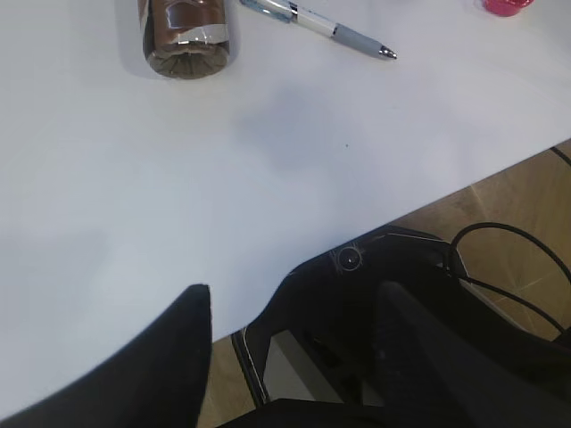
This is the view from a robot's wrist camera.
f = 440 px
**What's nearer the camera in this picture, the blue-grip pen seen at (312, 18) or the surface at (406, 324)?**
the surface at (406, 324)

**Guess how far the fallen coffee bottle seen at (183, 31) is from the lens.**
approx. 0.279 m

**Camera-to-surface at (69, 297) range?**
approx. 0.307 m

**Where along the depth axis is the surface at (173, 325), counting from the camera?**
approx. 0.093 m

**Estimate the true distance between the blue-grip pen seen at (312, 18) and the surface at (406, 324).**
approx. 0.304 m

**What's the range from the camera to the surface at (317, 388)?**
approx. 0.732 m

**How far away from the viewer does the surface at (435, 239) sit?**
approx. 1.139 m

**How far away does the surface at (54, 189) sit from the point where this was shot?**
approx. 0.311 m

